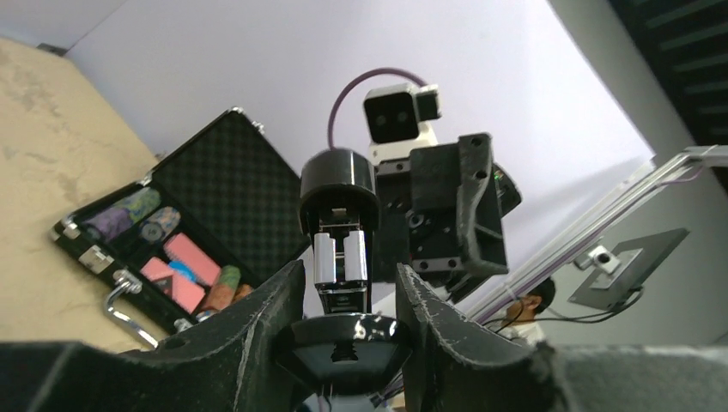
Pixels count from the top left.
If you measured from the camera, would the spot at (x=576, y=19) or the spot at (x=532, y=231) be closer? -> the spot at (x=532, y=231)
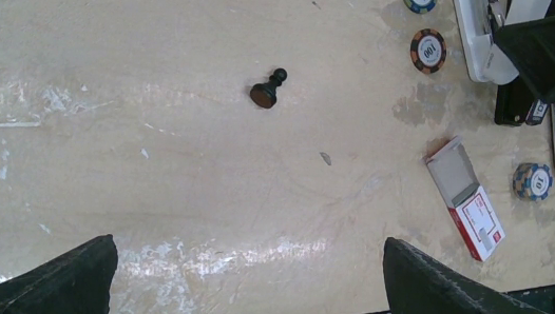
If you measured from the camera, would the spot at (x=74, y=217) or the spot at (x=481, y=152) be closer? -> the spot at (x=74, y=217)
